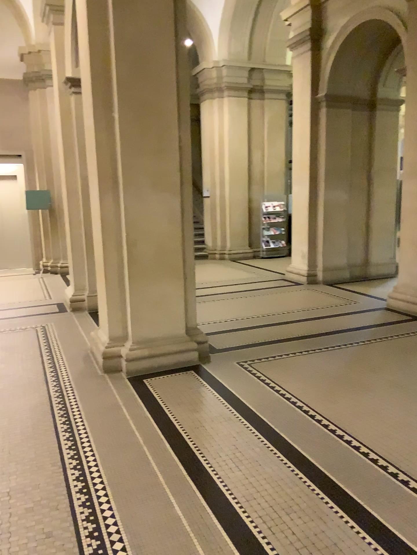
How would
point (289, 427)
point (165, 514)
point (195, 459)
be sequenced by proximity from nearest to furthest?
point (165, 514)
point (195, 459)
point (289, 427)

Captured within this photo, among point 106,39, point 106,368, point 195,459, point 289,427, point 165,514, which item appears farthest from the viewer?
point 106,368

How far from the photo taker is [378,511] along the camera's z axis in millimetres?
2332

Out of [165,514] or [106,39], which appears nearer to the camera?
[165,514]

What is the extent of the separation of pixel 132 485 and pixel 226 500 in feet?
1.77

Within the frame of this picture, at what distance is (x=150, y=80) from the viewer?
402 centimetres

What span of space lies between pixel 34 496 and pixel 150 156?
281 centimetres

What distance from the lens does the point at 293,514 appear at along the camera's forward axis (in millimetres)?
2342

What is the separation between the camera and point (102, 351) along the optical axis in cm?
448

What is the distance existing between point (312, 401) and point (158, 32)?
3325 mm

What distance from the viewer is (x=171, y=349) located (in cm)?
438

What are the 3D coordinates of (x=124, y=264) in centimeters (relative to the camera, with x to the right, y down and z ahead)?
(-78, -6, 430)

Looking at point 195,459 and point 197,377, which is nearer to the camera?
point 195,459

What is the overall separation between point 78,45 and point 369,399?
13.3 ft

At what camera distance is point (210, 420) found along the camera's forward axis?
10.9ft

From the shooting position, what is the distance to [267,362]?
444 centimetres

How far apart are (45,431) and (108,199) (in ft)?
6.57

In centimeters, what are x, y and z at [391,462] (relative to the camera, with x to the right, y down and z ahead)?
(109, 114, 276)

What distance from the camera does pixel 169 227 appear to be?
4.30 meters

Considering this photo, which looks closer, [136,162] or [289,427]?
[289,427]

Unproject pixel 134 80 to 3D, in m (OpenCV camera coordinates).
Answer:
(-0.63, -1.66, 3.99)

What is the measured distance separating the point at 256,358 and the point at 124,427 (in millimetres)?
1714

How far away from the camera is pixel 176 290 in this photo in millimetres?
4387
